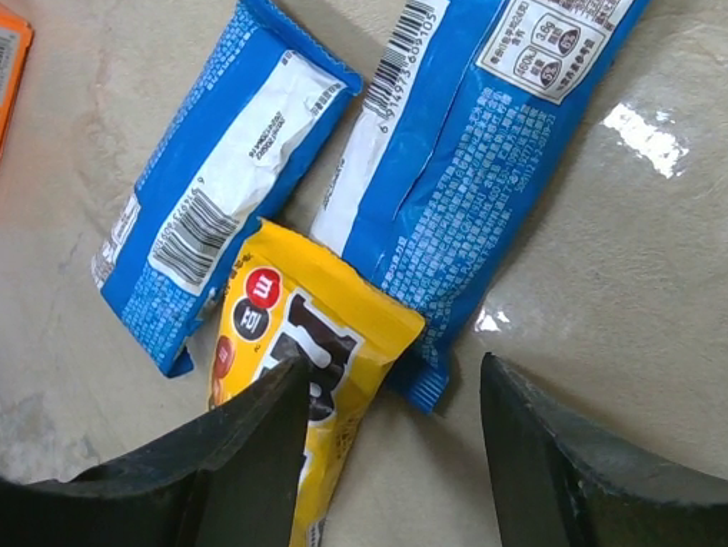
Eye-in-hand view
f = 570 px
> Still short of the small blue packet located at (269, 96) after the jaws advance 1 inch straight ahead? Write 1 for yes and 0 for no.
1
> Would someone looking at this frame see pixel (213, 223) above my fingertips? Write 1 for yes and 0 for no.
1
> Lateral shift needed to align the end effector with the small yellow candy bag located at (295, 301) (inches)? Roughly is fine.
left 1 inch
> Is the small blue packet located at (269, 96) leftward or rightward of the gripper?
left
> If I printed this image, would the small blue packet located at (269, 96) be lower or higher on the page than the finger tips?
higher
